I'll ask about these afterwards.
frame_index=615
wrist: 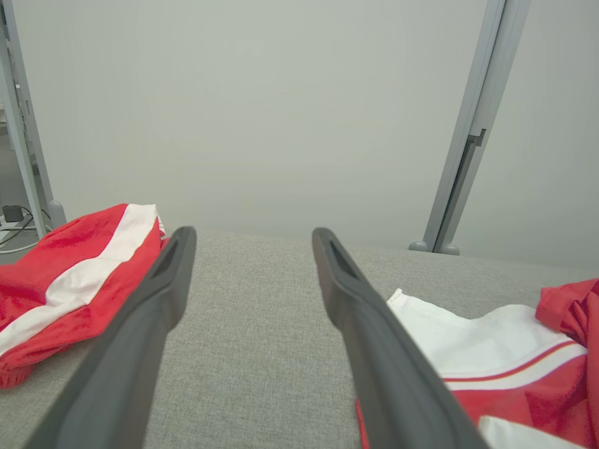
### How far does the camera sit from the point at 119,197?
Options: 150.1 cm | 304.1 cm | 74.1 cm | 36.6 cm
74.1 cm

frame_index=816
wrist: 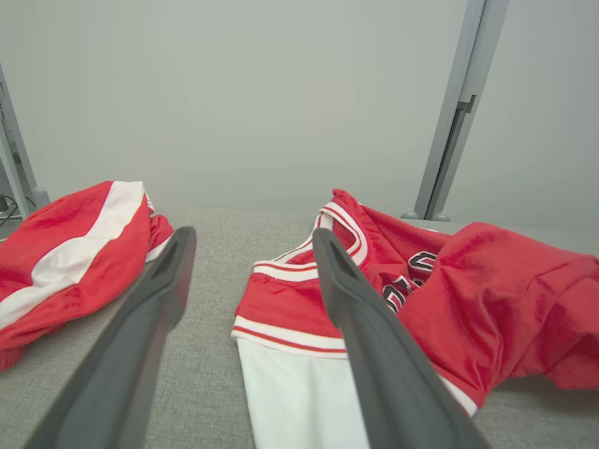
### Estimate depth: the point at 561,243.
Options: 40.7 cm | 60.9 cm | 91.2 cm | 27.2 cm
40.7 cm

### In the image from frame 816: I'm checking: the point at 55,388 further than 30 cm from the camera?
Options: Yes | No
No

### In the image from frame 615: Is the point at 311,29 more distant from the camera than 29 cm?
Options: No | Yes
Yes

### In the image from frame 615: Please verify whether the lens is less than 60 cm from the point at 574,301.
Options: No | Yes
Yes

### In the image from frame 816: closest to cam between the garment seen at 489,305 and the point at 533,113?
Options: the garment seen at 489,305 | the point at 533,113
the garment seen at 489,305

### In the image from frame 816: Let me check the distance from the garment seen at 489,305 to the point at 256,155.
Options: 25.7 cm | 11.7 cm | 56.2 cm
56.2 cm

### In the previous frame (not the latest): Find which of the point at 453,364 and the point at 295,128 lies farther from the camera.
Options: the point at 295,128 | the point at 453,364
the point at 295,128

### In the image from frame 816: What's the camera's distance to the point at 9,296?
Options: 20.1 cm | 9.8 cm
20.1 cm

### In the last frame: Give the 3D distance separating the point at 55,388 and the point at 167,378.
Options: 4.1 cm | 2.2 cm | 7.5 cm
7.5 cm

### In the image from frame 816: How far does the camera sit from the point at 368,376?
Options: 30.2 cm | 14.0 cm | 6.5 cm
6.5 cm

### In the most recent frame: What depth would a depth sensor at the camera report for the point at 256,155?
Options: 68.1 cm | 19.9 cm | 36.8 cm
68.1 cm

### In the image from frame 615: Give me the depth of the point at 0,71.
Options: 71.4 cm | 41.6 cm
71.4 cm

